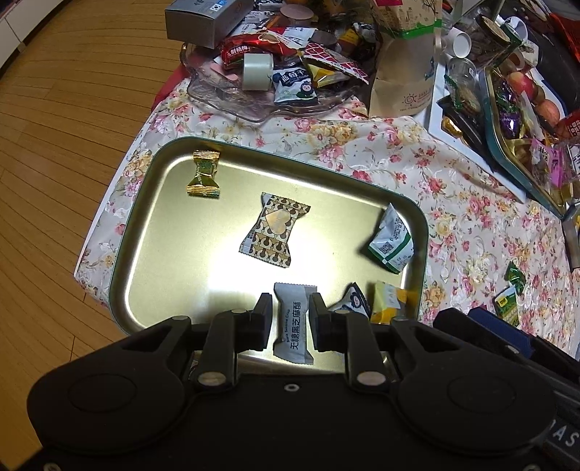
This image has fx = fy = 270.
The scene depth at the grey sesame bar @ [294, 322] is 24 centimeters.
The scene depth at the dark blue pack @ [349, 302] is 26 centimeters.
The scene depth at the gold tray @ [120, 268] is 22 centimeters.
The scene depth at the point at [150, 233] is 25 centimeters.
The scene depth at the yellow snack pack @ [386, 302] is 26 centimeters.
The scene depth at the point at [393, 163] is 32 centimeters.
Of the point at [503, 380] and the point at [175, 229], the one farther from the camera is the point at [175, 229].
In this photo, of the point at [218, 376] and the point at [398, 326], the one closer to the camera is the point at [218, 376].
